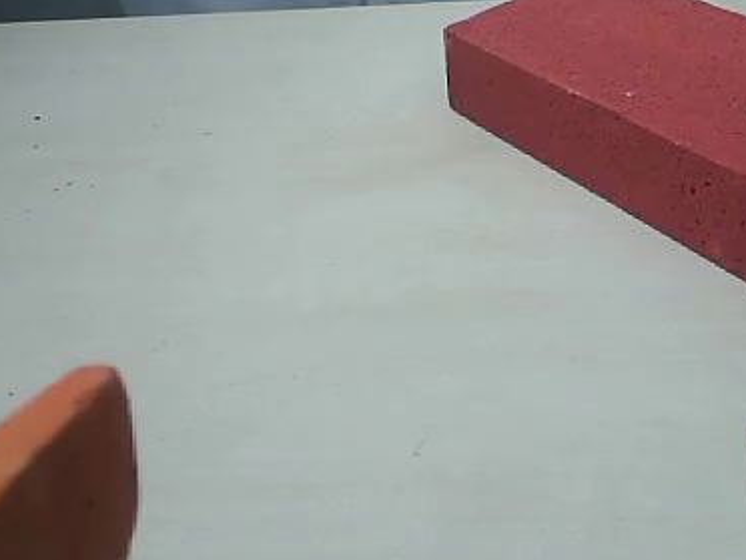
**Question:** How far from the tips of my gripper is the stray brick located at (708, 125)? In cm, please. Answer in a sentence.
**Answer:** The straight-line distance between the gripper tips and the stray brick located at (708, 125) is 33.5 cm.

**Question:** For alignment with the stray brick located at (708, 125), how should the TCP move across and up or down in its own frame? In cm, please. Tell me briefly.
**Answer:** Go 11.8 cm to the right and 5.7 cm down.

